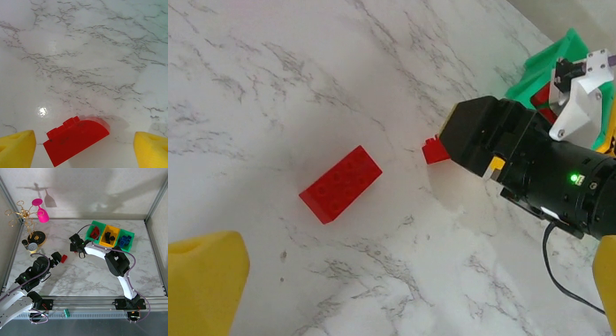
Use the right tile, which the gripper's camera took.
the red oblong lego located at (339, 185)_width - 3 cm
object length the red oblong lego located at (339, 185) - 6 cm
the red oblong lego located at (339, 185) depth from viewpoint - 27 cm
